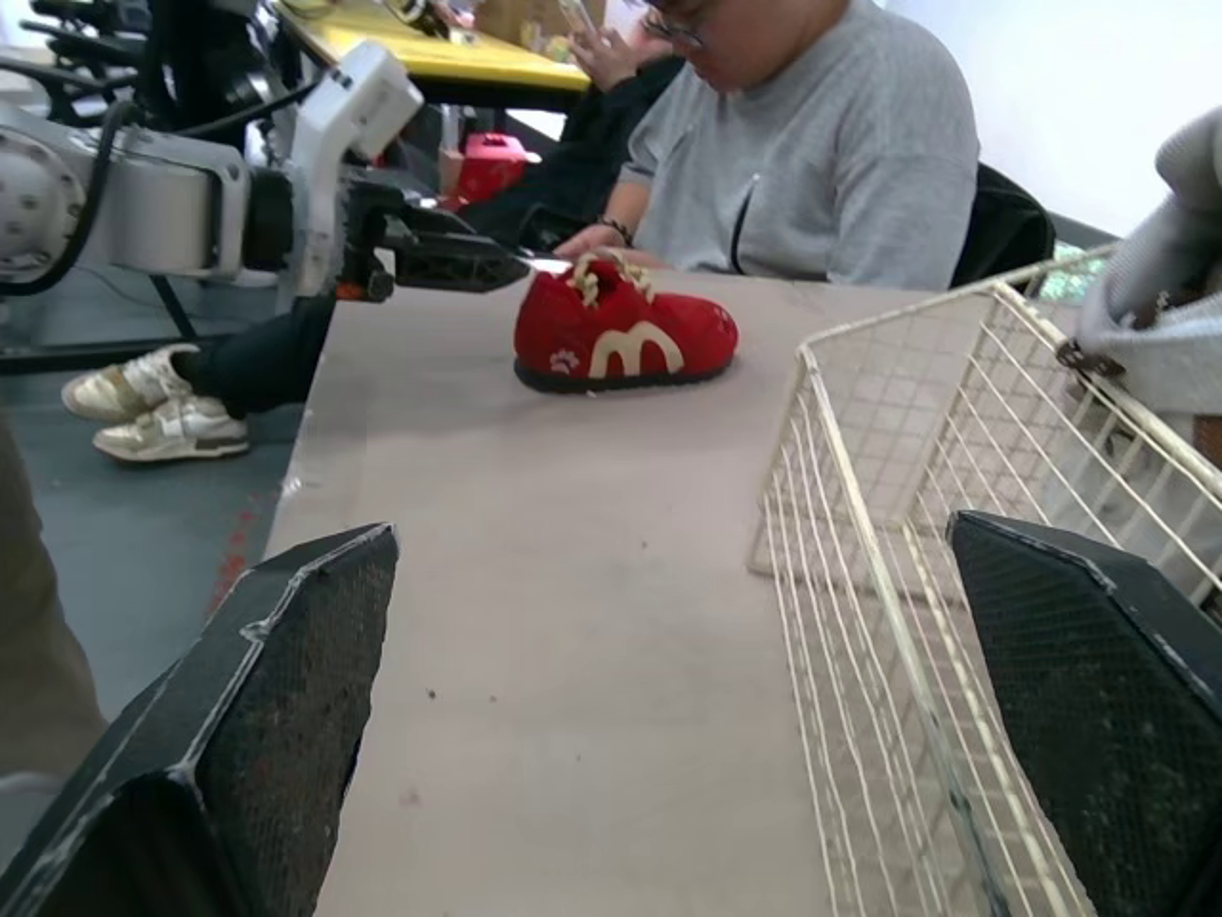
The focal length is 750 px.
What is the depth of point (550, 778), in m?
0.23
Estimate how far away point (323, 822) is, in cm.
7.5
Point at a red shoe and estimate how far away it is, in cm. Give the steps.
Pixel: (596, 333)
Edges: (515, 329), (728, 315)
Span in pixels = √((728 - 515)² + (329 - 315)²) = 213 px
Physical span ≈ 13.1 cm
Distance from the camera = focal length · physical span / span in pixels = 750 · 13.1 / 213 = 46.1 cm
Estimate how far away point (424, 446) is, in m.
0.36
